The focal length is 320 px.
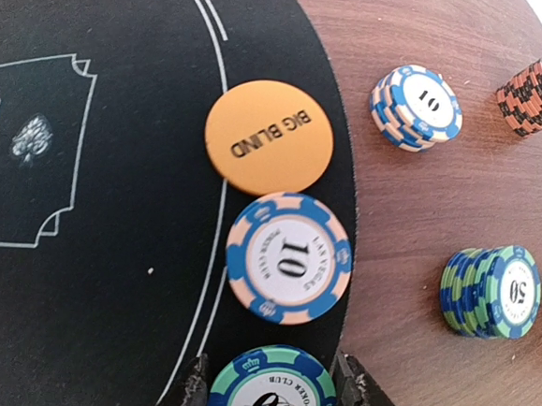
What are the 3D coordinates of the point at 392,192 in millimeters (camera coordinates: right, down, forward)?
(52, -5, 128)

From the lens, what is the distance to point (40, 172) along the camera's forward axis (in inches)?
3.91

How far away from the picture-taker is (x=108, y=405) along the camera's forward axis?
0.083 m

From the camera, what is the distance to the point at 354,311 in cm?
11.1

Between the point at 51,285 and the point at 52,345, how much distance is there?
0.071 ft

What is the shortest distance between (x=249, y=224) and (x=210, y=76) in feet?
0.223

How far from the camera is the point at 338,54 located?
0.470 feet

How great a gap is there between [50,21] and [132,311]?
14.7 cm

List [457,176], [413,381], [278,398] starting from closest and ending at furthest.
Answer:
[278,398] → [413,381] → [457,176]

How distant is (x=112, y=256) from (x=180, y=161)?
0.137 ft

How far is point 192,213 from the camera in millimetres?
107

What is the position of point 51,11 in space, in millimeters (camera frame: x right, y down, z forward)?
(-116, -101, 119)

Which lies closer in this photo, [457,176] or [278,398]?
[278,398]

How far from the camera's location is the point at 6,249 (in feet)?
0.293

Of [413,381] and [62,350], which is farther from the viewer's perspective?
[413,381]

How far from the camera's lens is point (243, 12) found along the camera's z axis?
0.450 ft

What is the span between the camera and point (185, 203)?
4.25 inches

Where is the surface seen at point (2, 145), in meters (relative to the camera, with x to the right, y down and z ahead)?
(-0.112, -0.024, 0.098)

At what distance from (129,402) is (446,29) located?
26.8 centimetres

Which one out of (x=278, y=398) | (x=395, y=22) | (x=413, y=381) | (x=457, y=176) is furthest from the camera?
(x=395, y=22)

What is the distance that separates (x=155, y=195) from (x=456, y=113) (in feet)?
0.441

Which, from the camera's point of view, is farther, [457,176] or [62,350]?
[457,176]

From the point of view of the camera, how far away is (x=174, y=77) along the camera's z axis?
120 mm
